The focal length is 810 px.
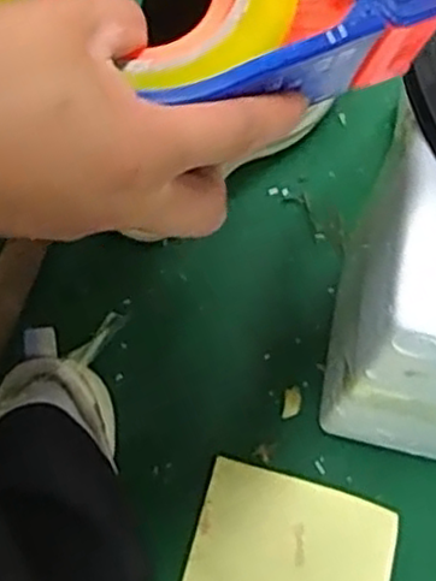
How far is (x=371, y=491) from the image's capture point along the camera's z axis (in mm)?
664

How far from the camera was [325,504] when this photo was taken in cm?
66.3

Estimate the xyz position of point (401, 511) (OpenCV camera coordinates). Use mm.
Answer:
(142, 169, 661)

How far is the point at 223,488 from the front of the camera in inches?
26.24

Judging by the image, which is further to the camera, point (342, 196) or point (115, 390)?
point (342, 196)

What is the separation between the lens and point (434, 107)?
1.578ft

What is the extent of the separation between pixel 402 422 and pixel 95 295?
276mm

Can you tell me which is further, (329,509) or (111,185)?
(329,509)

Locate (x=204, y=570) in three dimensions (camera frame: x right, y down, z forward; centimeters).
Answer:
(-1.1, 20.8, 64.7)

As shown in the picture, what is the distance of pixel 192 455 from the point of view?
26.61 inches

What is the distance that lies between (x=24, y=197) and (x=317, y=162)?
0.562 m

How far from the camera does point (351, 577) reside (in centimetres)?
64.7

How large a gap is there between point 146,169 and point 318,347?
0.487 m

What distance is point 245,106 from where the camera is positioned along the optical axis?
0.899ft

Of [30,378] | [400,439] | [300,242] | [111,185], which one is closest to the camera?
[111,185]

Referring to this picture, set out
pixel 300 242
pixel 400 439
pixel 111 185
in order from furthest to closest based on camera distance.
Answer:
pixel 300 242
pixel 400 439
pixel 111 185

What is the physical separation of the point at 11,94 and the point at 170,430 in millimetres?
480

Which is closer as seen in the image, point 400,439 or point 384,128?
point 400,439

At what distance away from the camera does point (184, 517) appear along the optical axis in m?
0.658

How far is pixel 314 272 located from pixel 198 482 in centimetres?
21.1

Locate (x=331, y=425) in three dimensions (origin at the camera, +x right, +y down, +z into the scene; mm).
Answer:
(89, 103, 658)

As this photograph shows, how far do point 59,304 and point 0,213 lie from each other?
445 millimetres

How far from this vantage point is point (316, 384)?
27.64 inches
